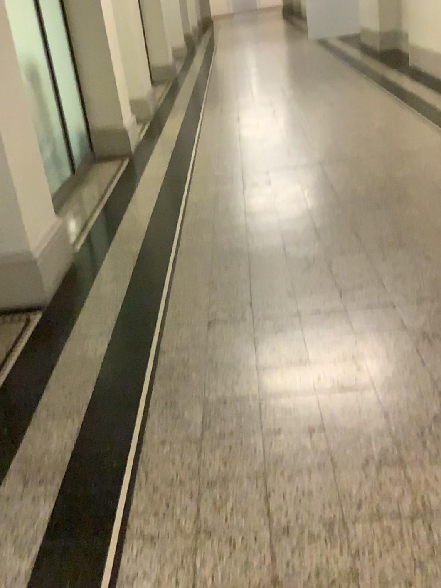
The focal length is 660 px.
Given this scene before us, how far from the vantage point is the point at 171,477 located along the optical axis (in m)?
2.13

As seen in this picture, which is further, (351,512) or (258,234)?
(258,234)

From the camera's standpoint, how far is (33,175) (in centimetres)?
346

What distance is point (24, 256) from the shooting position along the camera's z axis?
328 cm

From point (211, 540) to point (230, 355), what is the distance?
100 centimetres

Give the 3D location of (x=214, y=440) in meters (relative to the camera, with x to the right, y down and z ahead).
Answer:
(-0.02, 0.49, 2.28)

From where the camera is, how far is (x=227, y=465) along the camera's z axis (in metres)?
2.15

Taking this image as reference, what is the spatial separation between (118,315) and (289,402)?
115 centimetres

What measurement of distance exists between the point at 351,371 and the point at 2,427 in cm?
133

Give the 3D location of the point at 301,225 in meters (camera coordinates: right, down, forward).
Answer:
(0.51, -0.43, 4.14)

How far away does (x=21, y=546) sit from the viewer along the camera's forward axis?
1938 millimetres

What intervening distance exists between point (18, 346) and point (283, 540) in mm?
1716

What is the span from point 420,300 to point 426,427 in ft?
3.09

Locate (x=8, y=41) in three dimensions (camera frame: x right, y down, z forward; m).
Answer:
(-1.09, -1.30, 3.28)

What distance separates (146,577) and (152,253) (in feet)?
7.99

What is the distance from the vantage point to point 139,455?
224cm

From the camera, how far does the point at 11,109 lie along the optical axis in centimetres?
325

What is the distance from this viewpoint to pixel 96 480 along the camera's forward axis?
215cm

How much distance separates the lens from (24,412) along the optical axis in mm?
2573
